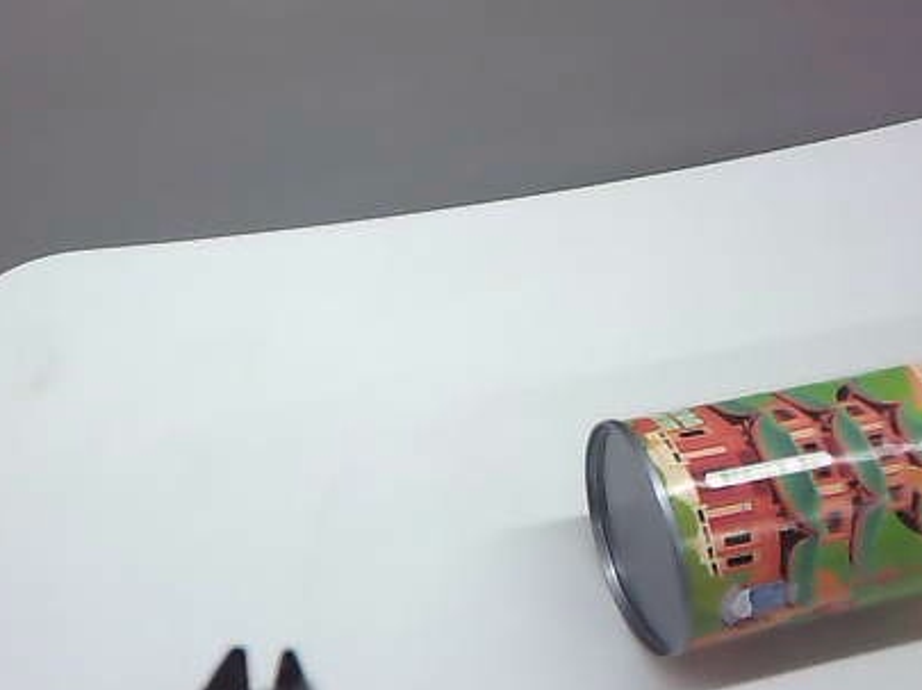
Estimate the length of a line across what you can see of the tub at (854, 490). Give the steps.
Real span ≈ 6.0 cm
Opposite edges: (820, 384), (863, 607)
Span in the image = √((863 − 820)² + (607 − 384)²) = 227 px
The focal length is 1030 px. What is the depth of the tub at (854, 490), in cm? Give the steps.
Distance from the camera = focal length × real span / span in the image = 1030 × 6.0 / 227 = 27.2 cm
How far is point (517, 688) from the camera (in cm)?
29.9
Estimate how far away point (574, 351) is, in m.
0.405
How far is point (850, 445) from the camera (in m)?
0.274
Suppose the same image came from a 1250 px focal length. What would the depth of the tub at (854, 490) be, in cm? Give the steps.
Distance from the camera = focal length × real span / span in the image = 1250 × 6.0 / 227 = 33.0 cm
